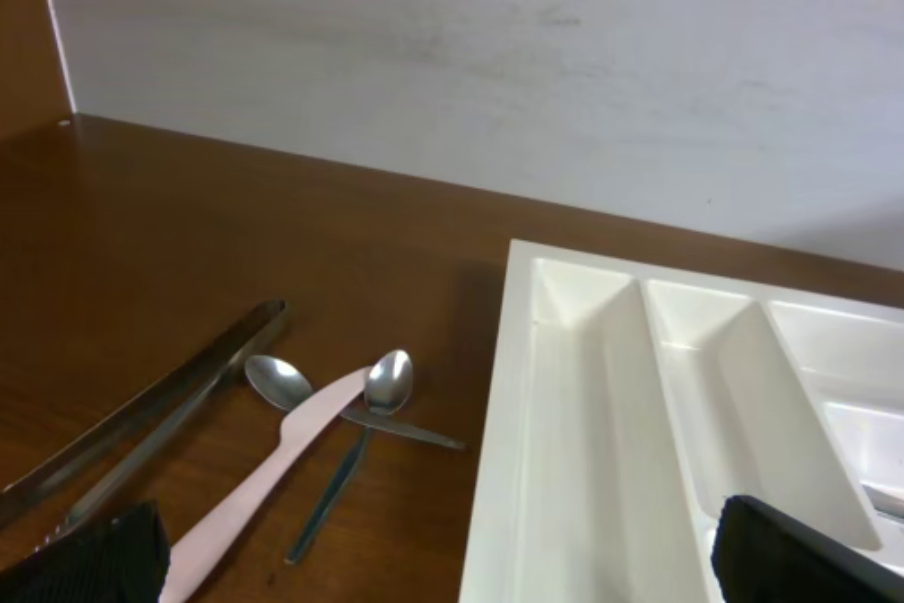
Distance between end-effector fingertips and the spoon located at (390, 377) in mm? Leave out the unit.
=> 236
How far is the pink knife located at (198, 550) in front of your fingers, counting only the gripper's forward direction in mm? Leave out the unit.
=> 111
How should I move, left or right, to get my gripper in line with the pink knife located at (198, 550)?
=> left
Teleop check: in the wrist view, should I jog up or down to line up with the pink knife located at (198, 550), and how far in mm?
=> 125 down
